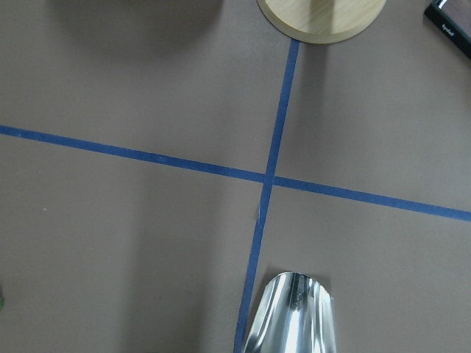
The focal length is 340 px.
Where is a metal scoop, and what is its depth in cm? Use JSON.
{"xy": [293, 321], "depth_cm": 35.2}
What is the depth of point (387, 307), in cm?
36.5
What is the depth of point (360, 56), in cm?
37.6
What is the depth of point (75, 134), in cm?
38.6
